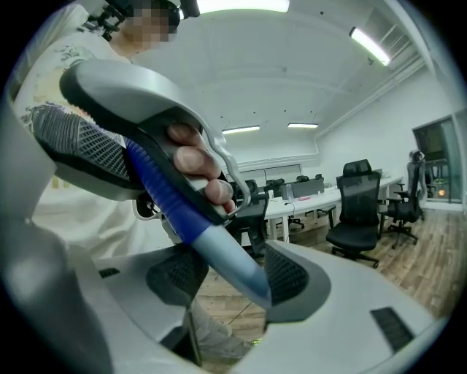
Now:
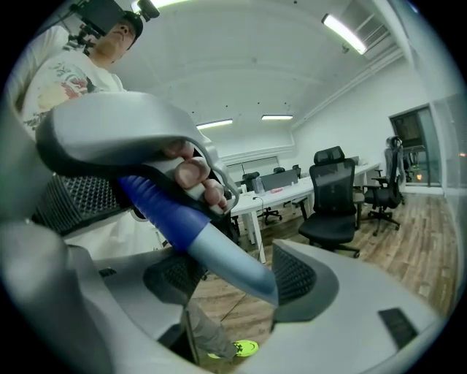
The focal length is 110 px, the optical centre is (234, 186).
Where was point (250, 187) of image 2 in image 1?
[277, 193]
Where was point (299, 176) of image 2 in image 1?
[323, 186]
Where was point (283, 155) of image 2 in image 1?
[306, 163]
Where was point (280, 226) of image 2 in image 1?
[302, 234]
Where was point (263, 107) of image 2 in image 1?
[289, 115]
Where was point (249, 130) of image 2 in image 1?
[274, 137]
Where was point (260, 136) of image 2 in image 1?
[285, 144]
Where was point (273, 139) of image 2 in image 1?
[297, 147]
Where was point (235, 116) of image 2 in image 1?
[262, 123]
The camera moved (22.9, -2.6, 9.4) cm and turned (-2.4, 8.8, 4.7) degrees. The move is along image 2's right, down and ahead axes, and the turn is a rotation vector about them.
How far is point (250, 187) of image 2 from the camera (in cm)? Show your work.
In image 1: (277, 193)
Lens distortion: small
Without the rotation = (277, 193) rotated by (2.4, -8.8, -4.7) degrees = (259, 185)
Disparity in x = 259 - 250 = 9 px, too small to triangulate
Depth ~ 325.2 cm
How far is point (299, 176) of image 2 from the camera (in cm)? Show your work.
In image 1: (323, 186)
Lens distortion: too large to triangulate
Depth ~ 471.9 cm
